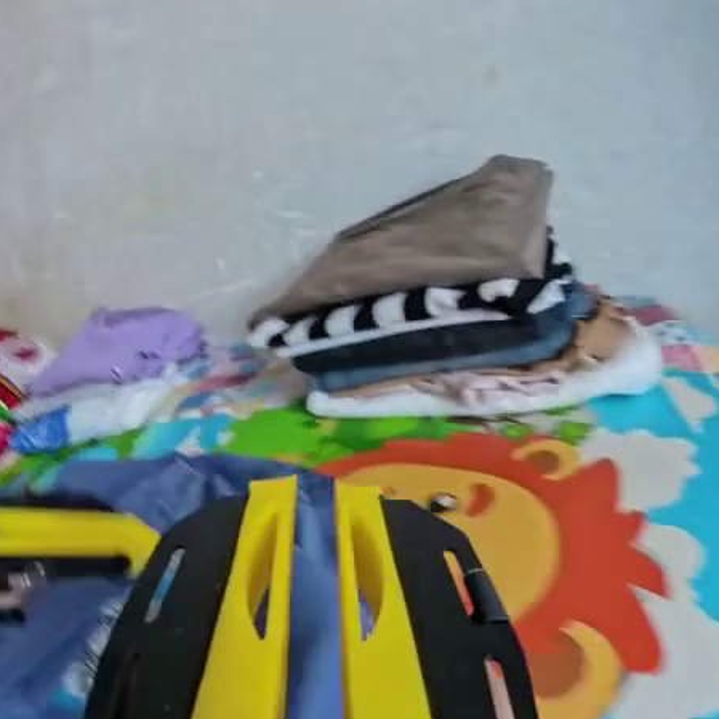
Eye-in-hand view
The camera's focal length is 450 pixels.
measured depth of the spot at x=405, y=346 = 57.2 centimeters.
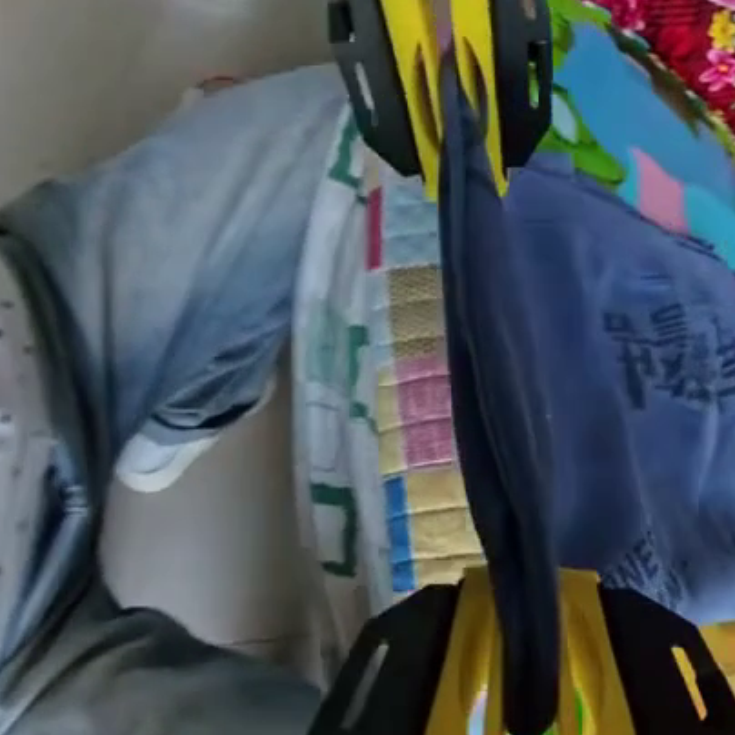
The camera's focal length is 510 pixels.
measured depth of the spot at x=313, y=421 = 47.6 centimeters.
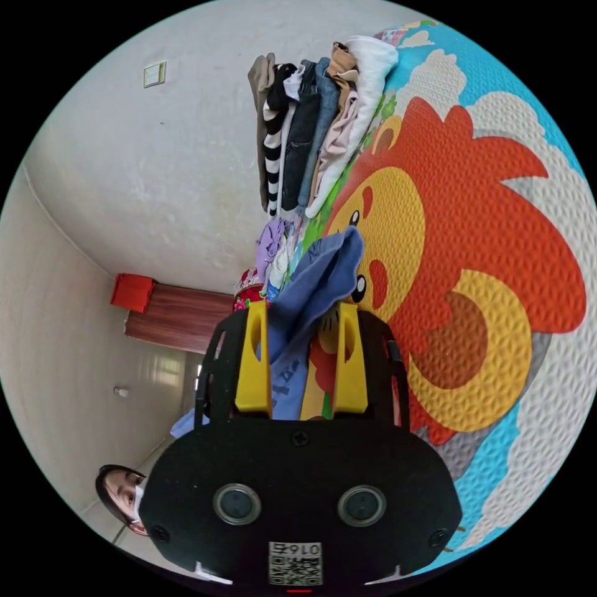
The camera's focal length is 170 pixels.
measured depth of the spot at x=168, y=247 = 116.4 centimeters.
